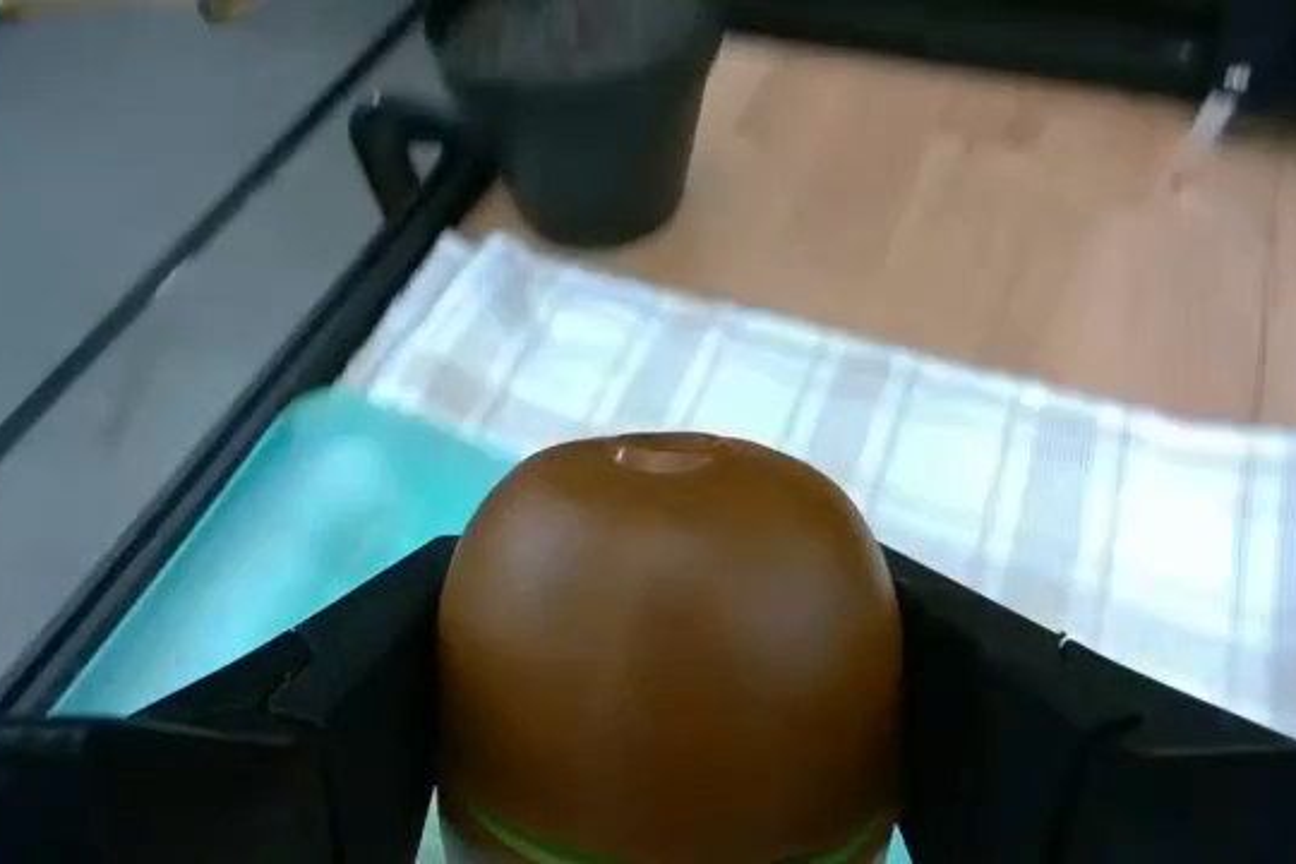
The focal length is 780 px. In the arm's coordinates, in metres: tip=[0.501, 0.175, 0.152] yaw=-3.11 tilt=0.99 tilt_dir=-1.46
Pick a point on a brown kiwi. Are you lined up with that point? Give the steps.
Brown kiwi: pixel (668, 646)
Going straight down, the gripper lands at: (657, 576)
Offset right in the picture: about 0.001 m
Offset up in the picture: about -0.024 m
Picture right, in the arm's axes = (cos(yaw), sin(yaw)) = (cos(-3.11), sin(-3.11)) = (-1.000, -0.032)
Picture up, in the arm's axes = (-sin(yaw), cos(yaw)) = (0.032, -1.000)
Move = offset right * picture right + offset up * picture up = 0.001 * (-1.000, -0.032) + (-0.024) * (0.032, -1.000) = (-0.002, 0.024) m
Goal = tip + move = (0.501, 0.175) + (-0.002, 0.024) = (0.499, 0.199) m
Distance to move = sqrt((-0.002)^2 + 0.024^2) = 0.024 m
Lined up (within 0.02 m)? 0.024 >= 0.02, so no
